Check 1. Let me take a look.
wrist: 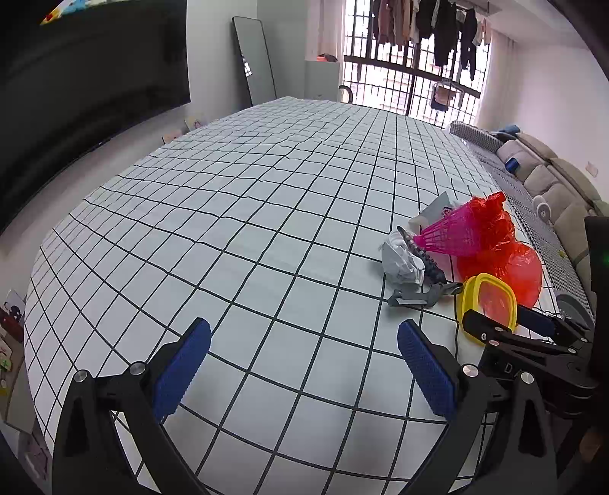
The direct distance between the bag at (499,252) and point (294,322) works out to 21 cm.
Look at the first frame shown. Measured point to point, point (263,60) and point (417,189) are 223 cm apart.
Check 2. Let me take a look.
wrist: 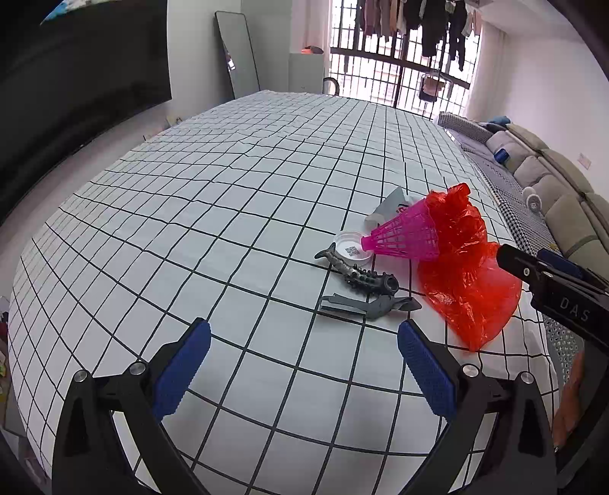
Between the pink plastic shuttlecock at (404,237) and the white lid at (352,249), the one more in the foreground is the pink plastic shuttlecock.
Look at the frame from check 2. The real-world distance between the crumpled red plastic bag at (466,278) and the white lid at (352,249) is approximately 12 cm.
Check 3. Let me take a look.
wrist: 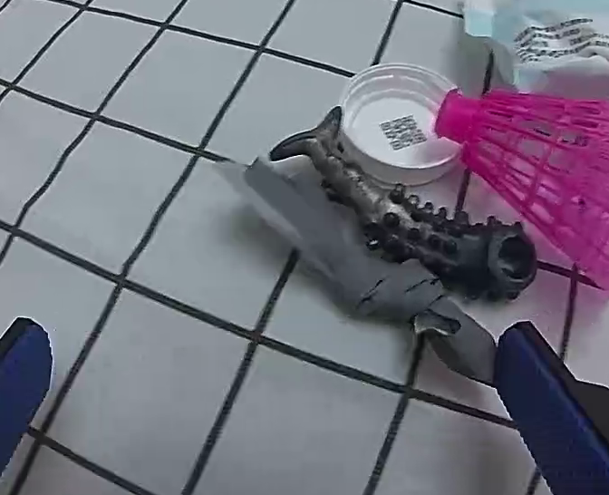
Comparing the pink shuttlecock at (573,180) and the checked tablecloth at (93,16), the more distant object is the checked tablecloth.
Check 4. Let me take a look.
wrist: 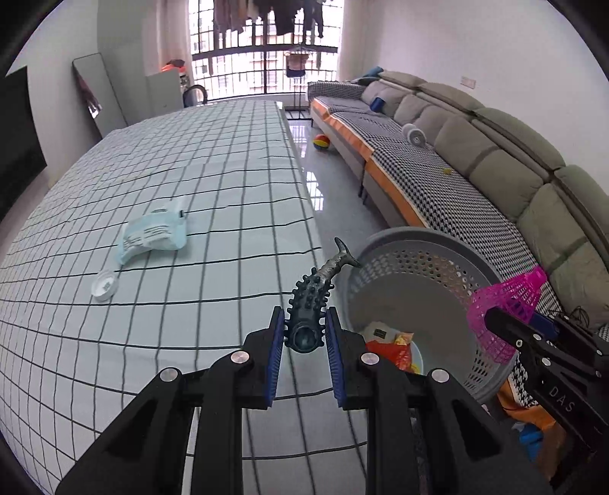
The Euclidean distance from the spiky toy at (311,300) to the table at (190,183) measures 32 cm.
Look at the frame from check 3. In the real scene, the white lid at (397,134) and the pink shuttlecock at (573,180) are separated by 6 cm, point to point.
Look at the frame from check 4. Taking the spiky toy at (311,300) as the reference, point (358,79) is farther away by 212 cm.
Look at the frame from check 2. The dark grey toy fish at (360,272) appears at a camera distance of 19 cm.
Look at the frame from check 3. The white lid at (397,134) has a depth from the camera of 17 cm.
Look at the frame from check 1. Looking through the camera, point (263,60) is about 162 cm away.
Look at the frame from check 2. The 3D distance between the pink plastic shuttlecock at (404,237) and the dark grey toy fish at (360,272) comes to 5 cm.
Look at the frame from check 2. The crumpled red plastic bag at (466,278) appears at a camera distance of 17 cm.
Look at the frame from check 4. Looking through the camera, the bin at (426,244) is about 33 cm away.
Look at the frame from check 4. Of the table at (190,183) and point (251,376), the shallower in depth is point (251,376).
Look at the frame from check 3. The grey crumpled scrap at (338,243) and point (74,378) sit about 8 cm from each other.
